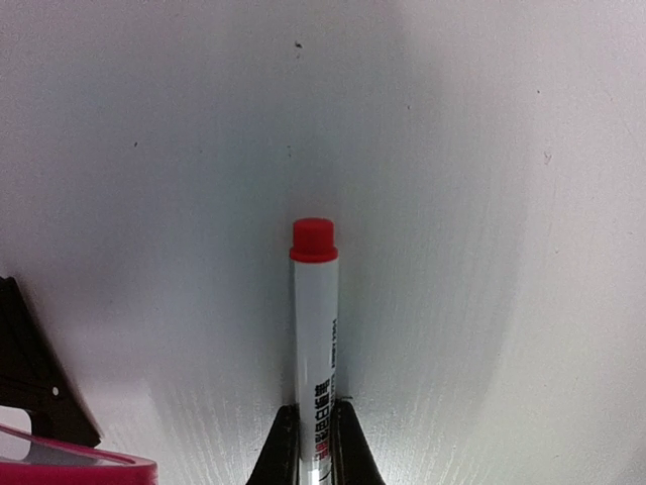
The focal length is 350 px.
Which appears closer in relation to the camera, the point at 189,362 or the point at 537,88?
the point at 537,88

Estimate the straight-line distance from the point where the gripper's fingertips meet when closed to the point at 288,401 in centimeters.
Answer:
1.0

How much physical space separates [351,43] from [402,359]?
0.081 m

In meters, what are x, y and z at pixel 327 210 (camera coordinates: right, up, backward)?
(0.002, 0.007, -0.079)

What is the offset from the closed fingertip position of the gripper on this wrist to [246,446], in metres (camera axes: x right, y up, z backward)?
(-0.022, -0.014, -0.006)

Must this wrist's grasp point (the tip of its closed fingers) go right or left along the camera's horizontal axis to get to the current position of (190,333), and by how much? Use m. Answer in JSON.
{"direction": "left", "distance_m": 0.034}

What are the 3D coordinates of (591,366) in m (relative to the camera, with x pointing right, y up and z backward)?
(0.099, -0.044, -0.092)

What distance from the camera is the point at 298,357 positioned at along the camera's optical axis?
84 mm

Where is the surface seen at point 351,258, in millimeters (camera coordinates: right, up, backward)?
(8, -4, -82)

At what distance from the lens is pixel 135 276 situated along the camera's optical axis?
0.084 m

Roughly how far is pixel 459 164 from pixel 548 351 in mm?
67

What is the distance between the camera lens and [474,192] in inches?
3.06

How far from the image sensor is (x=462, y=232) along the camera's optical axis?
0.080m

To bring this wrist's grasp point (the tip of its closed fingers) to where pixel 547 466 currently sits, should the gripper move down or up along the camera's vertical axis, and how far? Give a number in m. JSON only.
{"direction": "down", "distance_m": 0.045}

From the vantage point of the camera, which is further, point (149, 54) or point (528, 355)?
point (528, 355)

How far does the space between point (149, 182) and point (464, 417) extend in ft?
0.378

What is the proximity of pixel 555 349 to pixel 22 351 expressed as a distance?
0.571 ft

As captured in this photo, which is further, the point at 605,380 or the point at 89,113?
the point at 605,380

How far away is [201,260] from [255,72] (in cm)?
4.7

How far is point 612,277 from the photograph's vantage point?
0.273 feet

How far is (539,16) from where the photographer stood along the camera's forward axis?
0.065 meters

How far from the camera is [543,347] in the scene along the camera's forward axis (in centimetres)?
8.9

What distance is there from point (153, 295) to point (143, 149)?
38 mm

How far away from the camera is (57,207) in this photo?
0.079 meters

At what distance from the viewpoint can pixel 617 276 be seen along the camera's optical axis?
0.083 m
